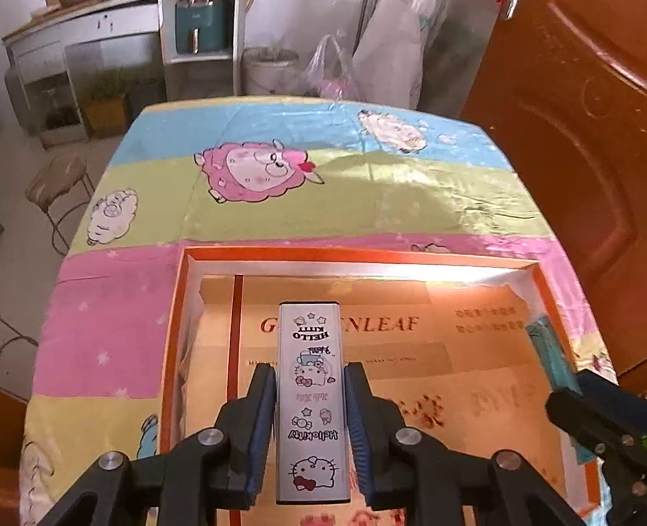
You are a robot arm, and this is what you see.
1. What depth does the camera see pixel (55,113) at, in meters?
Roughly 1.215 meters
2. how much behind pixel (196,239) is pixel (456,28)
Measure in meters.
Roughly 0.830 meters
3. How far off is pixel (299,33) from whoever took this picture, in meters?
Roughly 1.501 meters
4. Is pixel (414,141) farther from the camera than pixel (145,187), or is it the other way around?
Pixel (414,141)
